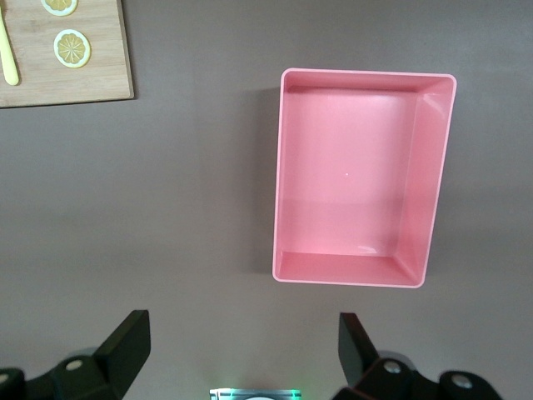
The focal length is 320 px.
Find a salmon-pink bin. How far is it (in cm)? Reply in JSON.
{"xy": [359, 270], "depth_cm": 55.0}
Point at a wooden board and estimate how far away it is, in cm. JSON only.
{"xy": [75, 82], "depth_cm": 54.1}
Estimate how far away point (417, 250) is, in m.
0.525
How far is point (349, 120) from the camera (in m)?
0.550
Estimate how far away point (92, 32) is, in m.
0.520
